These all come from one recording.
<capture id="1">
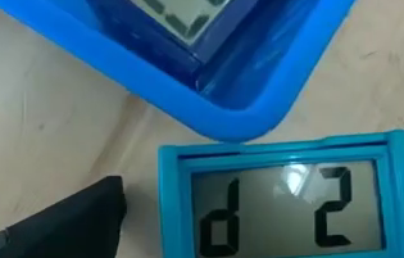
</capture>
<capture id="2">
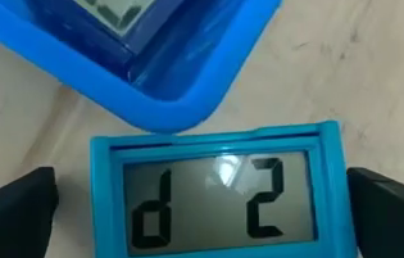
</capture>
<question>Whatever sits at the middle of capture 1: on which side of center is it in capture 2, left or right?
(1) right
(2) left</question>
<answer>(2)</answer>
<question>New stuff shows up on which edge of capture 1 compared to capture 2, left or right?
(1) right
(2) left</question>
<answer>(2)</answer>
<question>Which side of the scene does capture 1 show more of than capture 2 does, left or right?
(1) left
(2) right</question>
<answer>(1)</answer>
